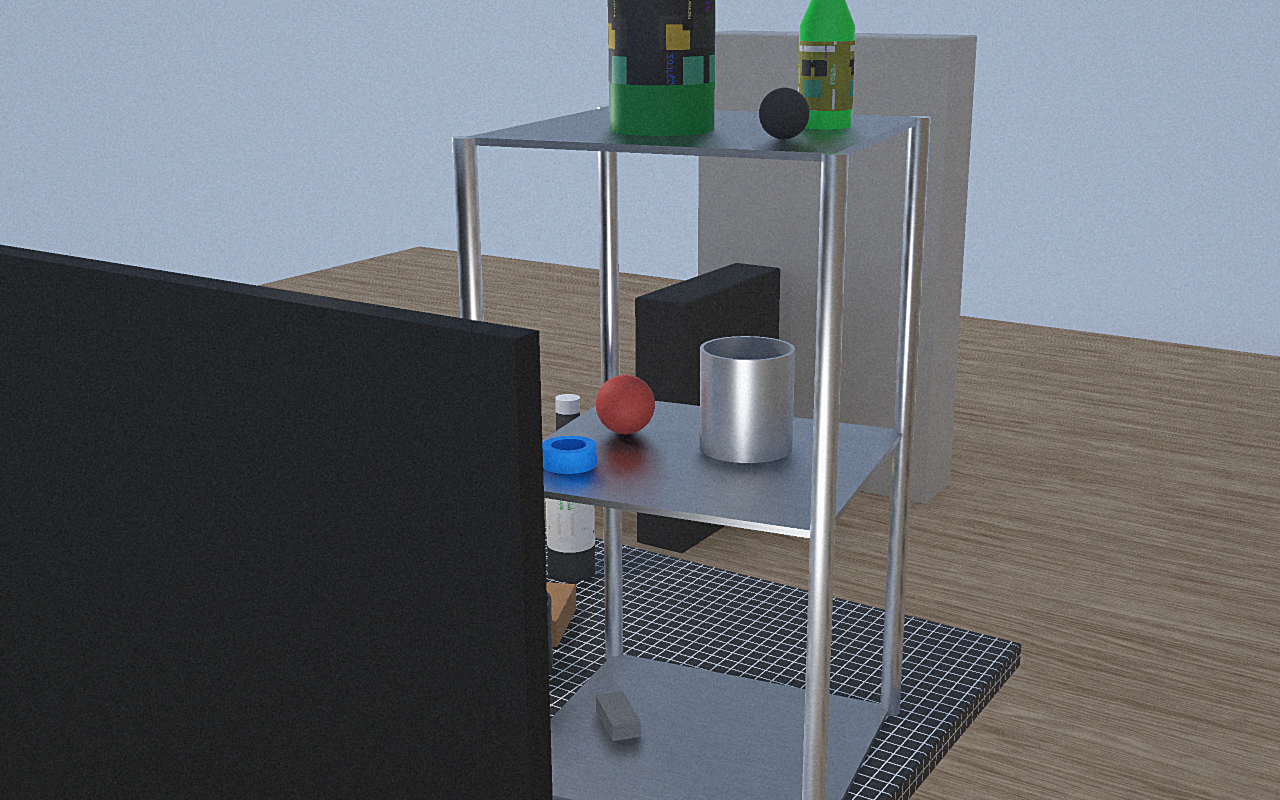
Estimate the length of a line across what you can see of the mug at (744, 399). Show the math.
Physical span: about 8.4 cm
Edge pixels: (700, 399), (793, 399)
Span in the image = 793 - 700 = 93 px
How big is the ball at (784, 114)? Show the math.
Physical span: about 3.9 cm
Edge pixels: (784, 87), (784, 138)
Span in the image = 138 - 87 = 51 px
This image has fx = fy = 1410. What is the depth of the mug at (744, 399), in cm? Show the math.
Depth = focal length * physical span / span in the image = 1410 * 8.4 / 93 = 127.4 cm
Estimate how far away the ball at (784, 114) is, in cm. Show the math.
Depth = focal length * physical span / span in the image = 1410 * 3.9 / 51 = 107.8 cm
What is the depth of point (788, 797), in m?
1.288
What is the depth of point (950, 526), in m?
3.784
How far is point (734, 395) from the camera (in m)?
1.257
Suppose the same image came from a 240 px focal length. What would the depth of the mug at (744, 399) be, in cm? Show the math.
Depth = focal length * physical span / span in the image = 240 * 8.4 / 93 = 21.7 cm
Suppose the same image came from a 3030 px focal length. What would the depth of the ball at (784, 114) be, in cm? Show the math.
Depth = focal length * physical span / span in the image = 3030 * 3.9 / 51 = 231.7 cm
